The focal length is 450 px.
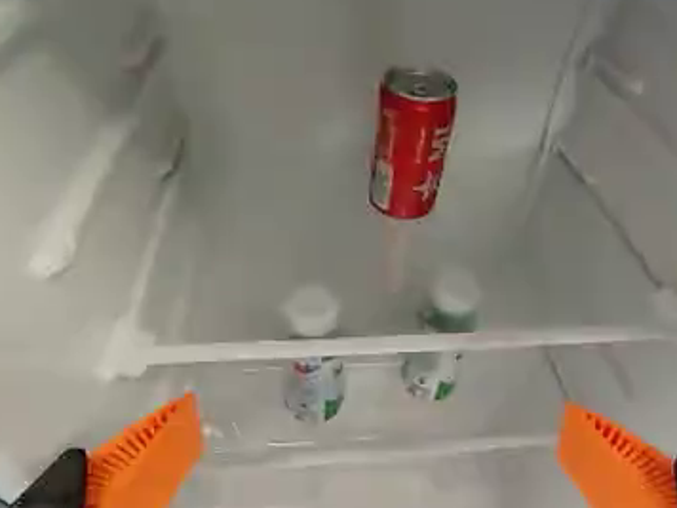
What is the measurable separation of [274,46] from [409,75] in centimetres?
14.0

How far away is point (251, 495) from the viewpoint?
21.66 inches

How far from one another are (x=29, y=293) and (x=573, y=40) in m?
0.48

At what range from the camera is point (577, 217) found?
1.459ft

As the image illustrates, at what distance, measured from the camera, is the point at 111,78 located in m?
0.31

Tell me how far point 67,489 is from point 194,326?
1.070 ft

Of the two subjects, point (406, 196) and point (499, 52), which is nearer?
point (406, 196)

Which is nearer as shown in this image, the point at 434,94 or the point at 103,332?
the point at 103,332

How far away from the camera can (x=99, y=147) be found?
0.28 meters

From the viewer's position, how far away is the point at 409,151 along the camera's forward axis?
0.35m

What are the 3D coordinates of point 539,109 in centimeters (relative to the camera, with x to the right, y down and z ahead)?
(21.3, -15.1, 47.9)

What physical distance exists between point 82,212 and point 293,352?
5.26 inches

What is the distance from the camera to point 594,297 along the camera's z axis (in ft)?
1.32

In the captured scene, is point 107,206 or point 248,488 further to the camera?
point 248,488

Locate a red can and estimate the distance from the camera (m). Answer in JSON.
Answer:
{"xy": [411, 145], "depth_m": 0.345}

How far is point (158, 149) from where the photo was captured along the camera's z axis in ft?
1.27

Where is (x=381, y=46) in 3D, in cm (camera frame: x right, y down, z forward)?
(4.1, -18.6, 43.7)

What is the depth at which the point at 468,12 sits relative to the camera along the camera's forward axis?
42.2 centimetres

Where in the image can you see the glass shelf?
(520, 337)
